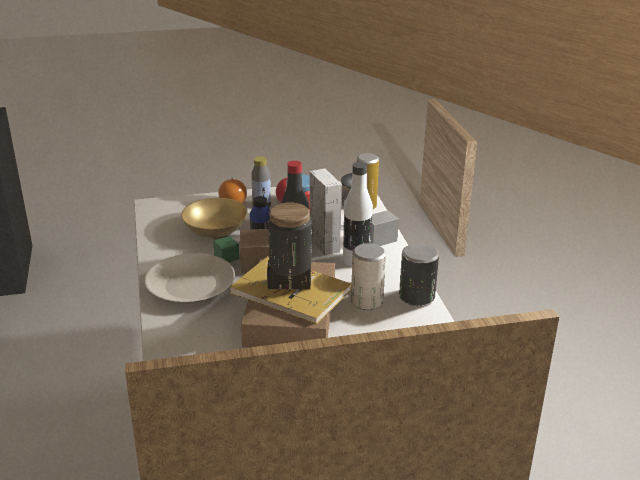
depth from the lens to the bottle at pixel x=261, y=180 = 2.00 metres
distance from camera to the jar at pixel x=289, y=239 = 1.52 metres
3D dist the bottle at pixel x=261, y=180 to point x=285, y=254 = 0.49 metres
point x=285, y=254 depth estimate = 1.54 metres
